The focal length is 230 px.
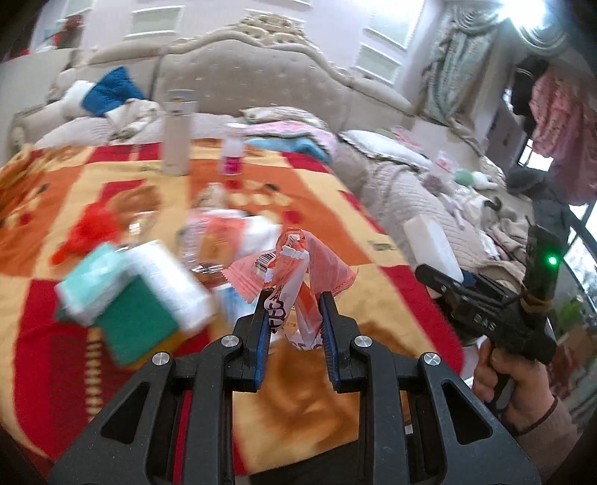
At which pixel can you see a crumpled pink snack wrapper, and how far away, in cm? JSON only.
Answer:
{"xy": [295, 272], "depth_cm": 10.9}

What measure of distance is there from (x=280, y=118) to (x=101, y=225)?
1.126 metres

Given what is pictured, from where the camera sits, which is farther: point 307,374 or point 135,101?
point 135,101

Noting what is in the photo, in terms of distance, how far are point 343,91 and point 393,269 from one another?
5.642ft

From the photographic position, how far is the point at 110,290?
14.0 centimetres

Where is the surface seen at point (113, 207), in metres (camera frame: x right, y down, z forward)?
(-0.292, -0.059, 0.283)

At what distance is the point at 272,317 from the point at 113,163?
1.681 ft

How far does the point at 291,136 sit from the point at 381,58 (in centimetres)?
148.5

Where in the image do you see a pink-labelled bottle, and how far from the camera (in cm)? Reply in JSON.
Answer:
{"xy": [231, 151], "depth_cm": 42.4}

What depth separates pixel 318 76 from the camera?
4.459 feet

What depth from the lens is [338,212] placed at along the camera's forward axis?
17.55 inches

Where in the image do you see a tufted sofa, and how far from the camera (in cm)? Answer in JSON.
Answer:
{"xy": [254, 78], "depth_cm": 124.6}

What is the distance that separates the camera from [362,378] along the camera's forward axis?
64mm

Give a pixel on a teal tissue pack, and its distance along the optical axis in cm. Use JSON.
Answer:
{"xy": [112, 280], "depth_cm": 14.4}

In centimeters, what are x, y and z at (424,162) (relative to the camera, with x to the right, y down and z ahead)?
(98.9, -62.6, 148.1)

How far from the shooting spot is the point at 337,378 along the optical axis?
2.58 inches

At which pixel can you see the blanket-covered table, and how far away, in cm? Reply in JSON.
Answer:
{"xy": [306, 403], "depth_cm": 17.0}

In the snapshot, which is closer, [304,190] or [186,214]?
[186,214]

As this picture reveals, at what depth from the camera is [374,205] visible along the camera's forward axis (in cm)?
125.8

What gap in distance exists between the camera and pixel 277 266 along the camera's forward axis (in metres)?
0.112

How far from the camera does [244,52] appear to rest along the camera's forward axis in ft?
3.720

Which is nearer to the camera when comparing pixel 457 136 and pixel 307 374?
pixel 307 374

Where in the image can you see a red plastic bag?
(90, 231)
